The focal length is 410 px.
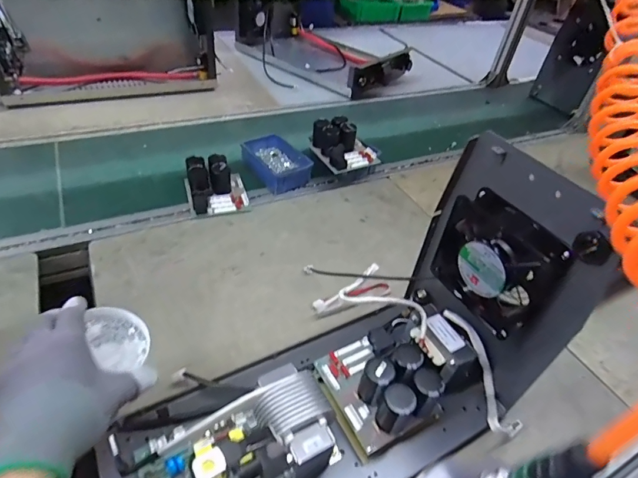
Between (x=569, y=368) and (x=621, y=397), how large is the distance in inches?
2.83

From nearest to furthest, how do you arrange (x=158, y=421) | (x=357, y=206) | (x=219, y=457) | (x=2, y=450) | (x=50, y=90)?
(x=2, y=450), (x=219, y=457), (x=158, y=421), (x=357, y=206), (x=50, y=90)

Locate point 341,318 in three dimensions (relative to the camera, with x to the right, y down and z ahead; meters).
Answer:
(0.033, 0.116, 0.595)

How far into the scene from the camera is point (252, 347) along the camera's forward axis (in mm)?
553

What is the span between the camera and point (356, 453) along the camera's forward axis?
45.9cm

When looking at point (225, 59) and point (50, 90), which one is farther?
point (225, 59)

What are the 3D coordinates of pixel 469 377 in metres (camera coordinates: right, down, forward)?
(0.202, 0.185, 0.545)

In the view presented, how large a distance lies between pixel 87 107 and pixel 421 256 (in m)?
0.939

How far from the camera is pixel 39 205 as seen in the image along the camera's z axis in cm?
71.4

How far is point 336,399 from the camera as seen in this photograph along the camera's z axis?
1.574 feet

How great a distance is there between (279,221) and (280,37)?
1115 millimetres

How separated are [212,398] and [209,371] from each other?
0.164 feet

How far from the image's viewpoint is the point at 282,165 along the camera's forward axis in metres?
0.869

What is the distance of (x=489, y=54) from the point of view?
1.984 m

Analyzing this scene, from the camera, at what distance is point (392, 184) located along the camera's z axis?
0.891 meters

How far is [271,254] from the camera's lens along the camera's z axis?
707 millimetres

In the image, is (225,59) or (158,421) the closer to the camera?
(158,421)

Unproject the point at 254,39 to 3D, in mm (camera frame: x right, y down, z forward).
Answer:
(-223, -692, 1404)

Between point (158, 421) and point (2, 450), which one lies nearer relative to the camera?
point (2, 450)

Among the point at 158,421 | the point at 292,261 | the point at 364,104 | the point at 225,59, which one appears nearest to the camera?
the point at 158,421

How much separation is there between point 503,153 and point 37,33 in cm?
117.7

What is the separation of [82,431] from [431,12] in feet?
7.422

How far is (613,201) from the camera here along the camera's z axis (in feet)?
1.024
